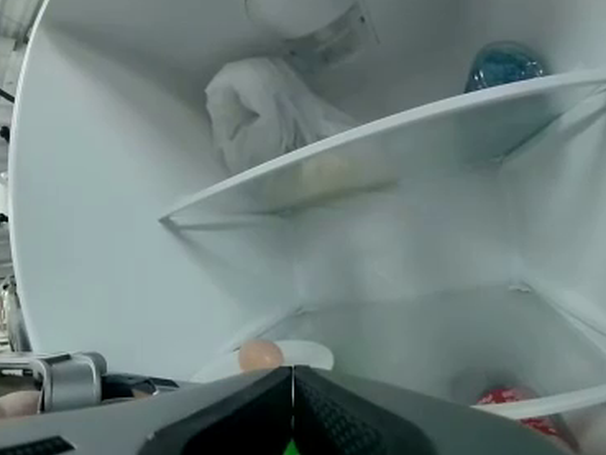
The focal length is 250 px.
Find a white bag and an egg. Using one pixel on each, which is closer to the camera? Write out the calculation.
White bag: at (258, 109), depth: about 28.2 cm
Egg: at (258, 357), depth: about 22.9 cm
Compare the depths: 22.9 < 28.2
Answer: egg
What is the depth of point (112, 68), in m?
0.211
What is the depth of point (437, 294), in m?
0.386
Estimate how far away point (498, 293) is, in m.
0.318
